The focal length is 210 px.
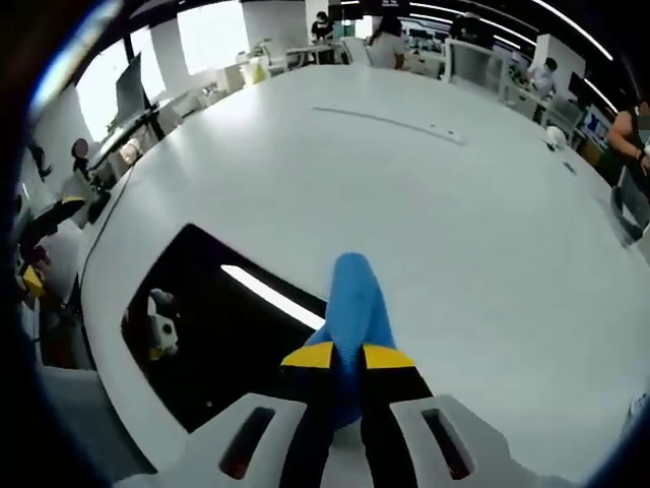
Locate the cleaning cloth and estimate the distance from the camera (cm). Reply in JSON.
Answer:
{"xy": [350, 305], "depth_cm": 12.0}

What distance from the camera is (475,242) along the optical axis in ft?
0.575

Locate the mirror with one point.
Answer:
(203, 315)

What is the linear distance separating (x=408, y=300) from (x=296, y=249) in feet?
0.329

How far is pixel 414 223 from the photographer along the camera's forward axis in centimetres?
19.0

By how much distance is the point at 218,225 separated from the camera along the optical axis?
203 millimetres

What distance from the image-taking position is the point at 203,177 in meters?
0.259

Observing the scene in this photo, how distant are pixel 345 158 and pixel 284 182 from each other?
0.270 feet

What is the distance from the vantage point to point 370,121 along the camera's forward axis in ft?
1.038

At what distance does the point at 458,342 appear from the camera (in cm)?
12.9

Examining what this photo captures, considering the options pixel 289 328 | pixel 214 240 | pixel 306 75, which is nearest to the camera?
pixel 289 328

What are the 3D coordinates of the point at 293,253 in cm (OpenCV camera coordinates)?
(-3.6, 0.4, 17.8)

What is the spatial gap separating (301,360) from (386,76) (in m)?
0.834

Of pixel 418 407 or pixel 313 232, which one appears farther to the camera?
pixel 313 232

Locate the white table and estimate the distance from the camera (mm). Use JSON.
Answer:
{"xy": [457, 203], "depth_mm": 203}

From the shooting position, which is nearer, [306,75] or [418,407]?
[418,407]

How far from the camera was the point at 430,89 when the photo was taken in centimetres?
48.1

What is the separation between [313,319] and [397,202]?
13.7 centimetres

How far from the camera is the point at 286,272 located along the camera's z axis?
0.553 feet

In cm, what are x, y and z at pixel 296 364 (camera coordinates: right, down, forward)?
(-1.7, 4.9, 8.2)
